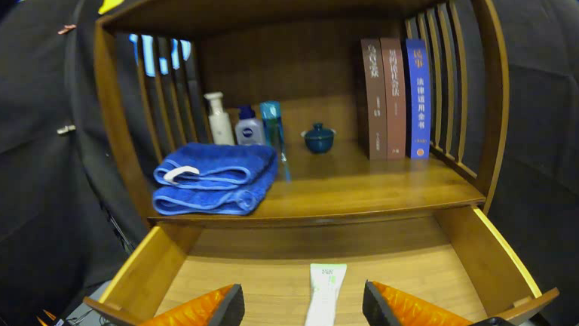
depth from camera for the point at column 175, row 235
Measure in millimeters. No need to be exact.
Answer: approximately 389 millimeters
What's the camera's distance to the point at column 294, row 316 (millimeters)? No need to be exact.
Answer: approximately 271 millimeters
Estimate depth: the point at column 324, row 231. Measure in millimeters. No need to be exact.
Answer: approximately 440 millimeters
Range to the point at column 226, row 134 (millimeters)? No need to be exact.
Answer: approximately 523 millimeters
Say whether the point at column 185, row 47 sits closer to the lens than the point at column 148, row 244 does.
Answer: nope
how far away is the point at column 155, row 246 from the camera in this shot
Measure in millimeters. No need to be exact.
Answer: approximately 333 millimeters
